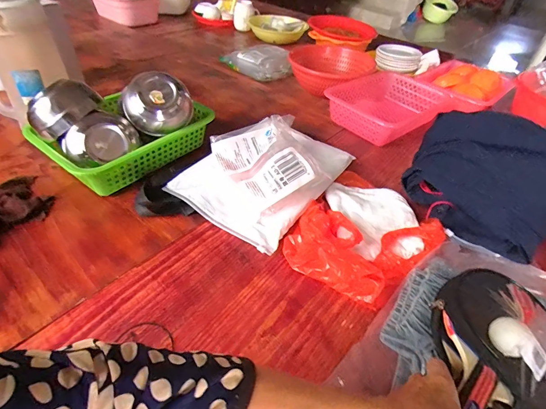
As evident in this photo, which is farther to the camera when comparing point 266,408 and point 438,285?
point 438,285

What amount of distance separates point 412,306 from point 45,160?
71.2 cm

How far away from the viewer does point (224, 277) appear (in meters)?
0.483

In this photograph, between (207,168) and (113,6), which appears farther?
(113,6)

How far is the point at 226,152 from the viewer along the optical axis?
0.592m

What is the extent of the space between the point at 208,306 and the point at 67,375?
26.1 cm

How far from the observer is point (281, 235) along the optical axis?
521mm

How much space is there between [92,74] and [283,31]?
2.638 feet

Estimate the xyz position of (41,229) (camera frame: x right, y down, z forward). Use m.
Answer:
(-0.374, 0.040, 0.528)

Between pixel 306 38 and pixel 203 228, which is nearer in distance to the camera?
pixel 203 228

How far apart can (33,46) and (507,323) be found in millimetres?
876

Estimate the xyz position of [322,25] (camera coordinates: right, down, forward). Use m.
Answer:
(0.198, -0.722, 1.315)

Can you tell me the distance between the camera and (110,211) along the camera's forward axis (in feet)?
1.893

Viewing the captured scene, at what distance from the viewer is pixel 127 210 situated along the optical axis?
57.8 cm

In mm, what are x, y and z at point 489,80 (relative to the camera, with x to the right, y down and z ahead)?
(645, -370, 971)

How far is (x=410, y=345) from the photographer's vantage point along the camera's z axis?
394mm

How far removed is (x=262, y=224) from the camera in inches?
20.88

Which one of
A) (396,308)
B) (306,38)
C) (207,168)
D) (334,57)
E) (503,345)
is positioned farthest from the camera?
(306,38)

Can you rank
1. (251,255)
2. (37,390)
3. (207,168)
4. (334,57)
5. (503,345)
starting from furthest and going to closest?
1. (334,57)
2. (207,168)
3. (251,255)
4. (503,345)
5. (37,390)

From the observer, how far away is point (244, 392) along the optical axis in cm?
22.6

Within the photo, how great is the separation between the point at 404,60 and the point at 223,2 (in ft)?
3.214

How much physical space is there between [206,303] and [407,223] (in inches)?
14.17

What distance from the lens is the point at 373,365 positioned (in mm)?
403
